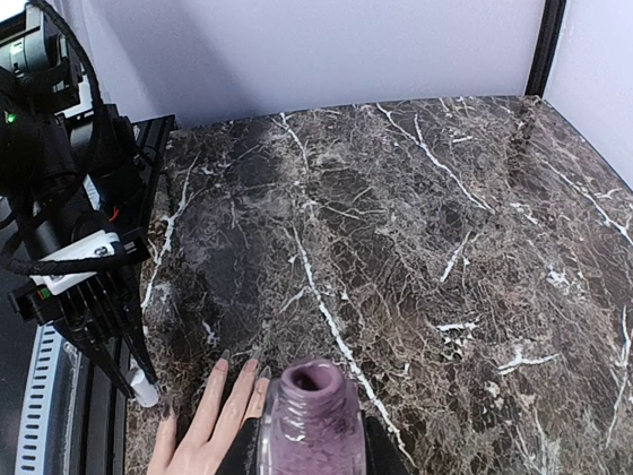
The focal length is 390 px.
> Point [491, 216] and point [284, 84]: which one is nearer to the camera?
1) point [284, 84]
2) point [491, 216]
2
> Tell me how far it is between point [66, 227] and point [129, 469].
1) 127 millimeters
2) 357 millimeters
3) 599 millimeters
4) 212 millimeters
4
> Estimate how far from the lens point [217, 137] is.
1) 580 millimeters
2) 386 millimeters
3) 257 millimeters
1
> Which one is more distant from the lens: point [469, 111] or point [66, 227]?
1) point [469, 111]
2) point [66, 227]
1
> How far off is point [129, 469] from whoever took this picture?
1) 188 millimeters
2) 134 millimeters
3) 371 millimeters
4) 264 millimeters
4
> how far is it point [469, 111] to point [284, 84]
1) 1335 millimeters
2) 660 millimeters
3) 2704 millimeters
4) 326 millimeters
4
> Tell me the distance from the viewpoint to point [497, 318].
1) 352 millimeters
2) 651 millimeters
3) 103 millimeters
4) 190 millimeters
1
> Measure how far point [491, 216] and point [217, 137] are from each other.
1) 191 millimeters
2) 415 millimeters
2
